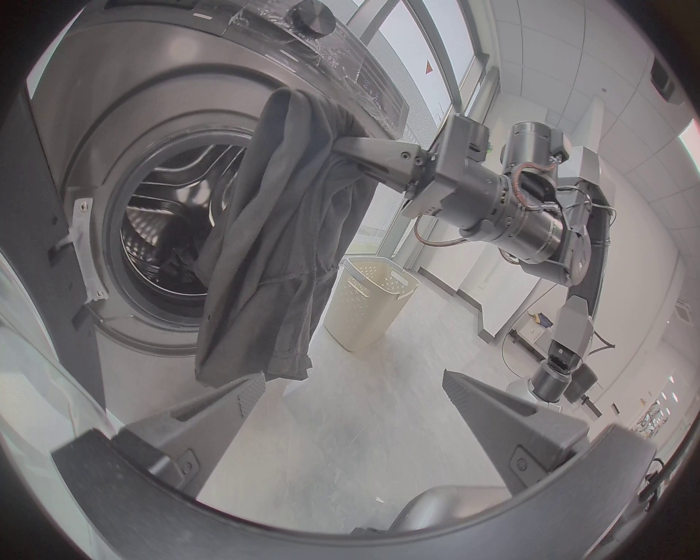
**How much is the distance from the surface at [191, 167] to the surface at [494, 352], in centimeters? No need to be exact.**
228 centimeters

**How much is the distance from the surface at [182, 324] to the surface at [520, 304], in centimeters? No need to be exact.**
210 centimeters

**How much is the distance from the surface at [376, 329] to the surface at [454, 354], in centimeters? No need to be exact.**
75 centimeters

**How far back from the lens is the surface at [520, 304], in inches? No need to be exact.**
51 inches

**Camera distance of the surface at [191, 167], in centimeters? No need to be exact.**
32 centimeters

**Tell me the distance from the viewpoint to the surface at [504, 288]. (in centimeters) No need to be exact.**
174 centimeters

